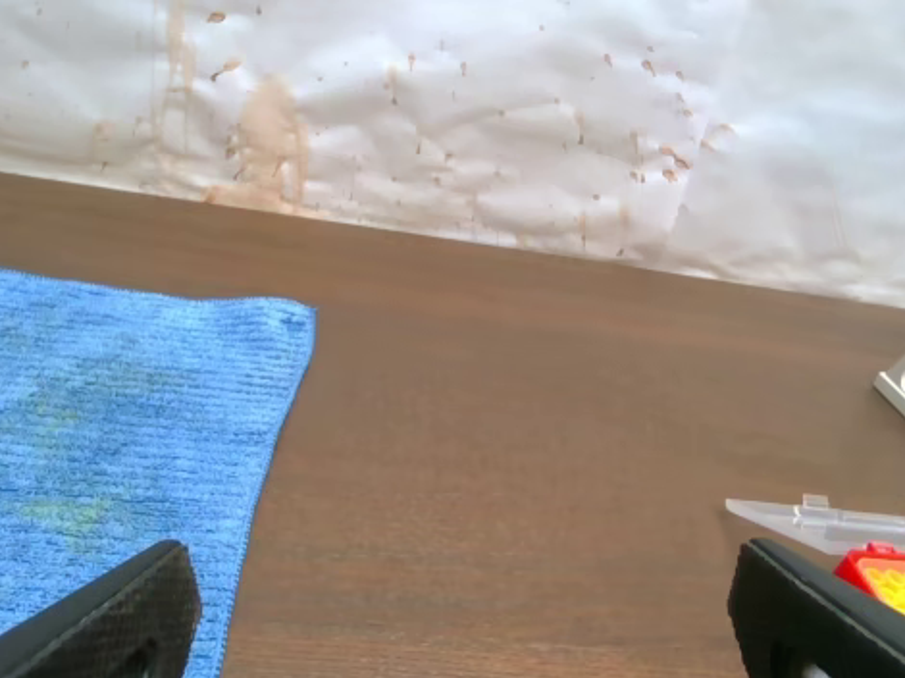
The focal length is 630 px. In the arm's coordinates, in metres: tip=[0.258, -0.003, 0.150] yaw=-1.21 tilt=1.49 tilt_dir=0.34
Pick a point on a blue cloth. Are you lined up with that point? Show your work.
Blue cloth: pixel (66, 405)
Where the gripper would land if lowered straight down: below the picture
Error right in the picture ≈ -0.189 m
Error up in the picture ≈ 0.187 m
Picture right, in the arm's axes = (cos(yaw), sin(yaw)) = (cos(-1.21), sin(-1.21)) = (0.353, -0.936)
Picture up, in the arm's axes = (-sin(yaw), cos(yaw)) = (0.936, 0.353)
Move = error right × picture right + error up × picture up = -0.189 × (0.353, -0.936) + 0.187 × (0.936, 0.353) = (0.108, 0.243) m
New position = tip + move = (0.258, -0.003) + (0.108, 0.243) = (0.366, 0.240) m
Distance to move = √(0.108² + 0.243²) = 0.266 m
Lined up (within 0.02 m)? 0.266 ≥ 0.02, so no
